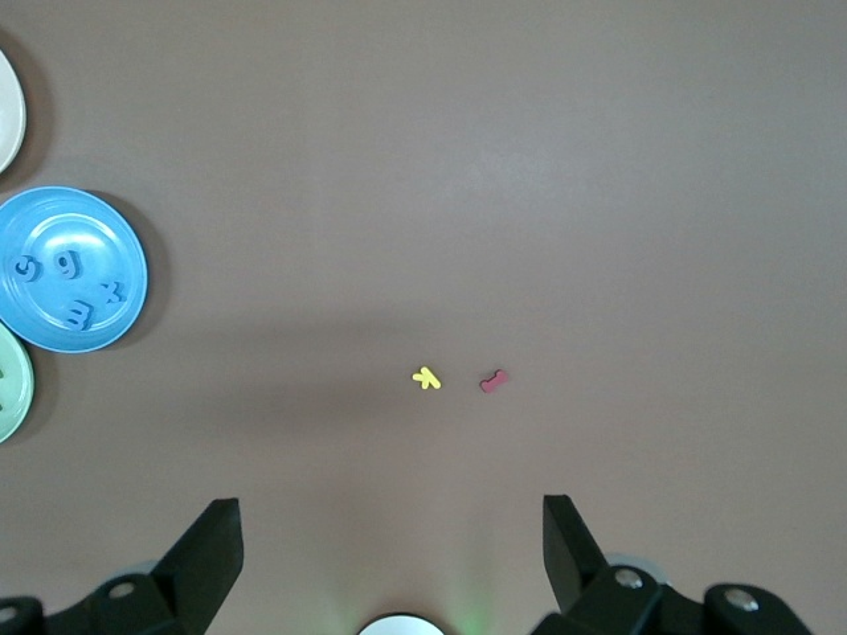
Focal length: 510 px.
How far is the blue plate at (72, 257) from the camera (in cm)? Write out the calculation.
True size ~ 19.5 cm
Edge pixels: (73, 189), (73, 352)
Apparent size = 352 - 189 = 163 px
Distance = focal length * true size / apparent size = 510 * 19.5 / 163 = 61.0 cm
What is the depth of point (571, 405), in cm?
65.7
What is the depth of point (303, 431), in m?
0.66
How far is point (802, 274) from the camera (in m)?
0.63
